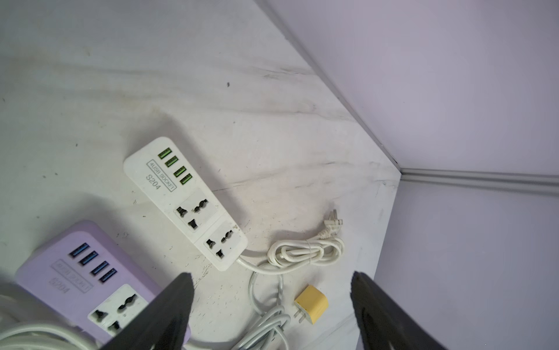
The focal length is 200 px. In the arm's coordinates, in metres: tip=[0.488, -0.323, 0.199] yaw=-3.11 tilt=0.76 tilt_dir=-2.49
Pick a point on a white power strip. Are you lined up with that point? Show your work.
White power strip: pixel (187, 203)
Going straight down, the gripper lands at: (192, 215)
Gap right in the image ≈ -0.005 m
Gap up in the image ≈ 0.014 m
Image right, in the arm's axes = (cos(yaw), sin(yaw)) = (cos(-3.11), sin(-3.11)) = (-1.000, -0.032)
Image up, in the arm's axes = (-sin(yaw), cos(yaw)) = (0.032, -1.000)
Move = gap right × image right + gap up × image up = -0.005 × (-1.000, -0.032) + 0.014 × (0.032, -1.000) = (0.005, -0.014) m
Goal = tip + move = (0.488, -0.323) + (0.005, -0.014) = (0.493, -0.337) m
Length of the move = √(0.005² + (-0.014)²) = 0.015 m
Lined up (within 0.02 m)? 0.015 < 0.02, so yes
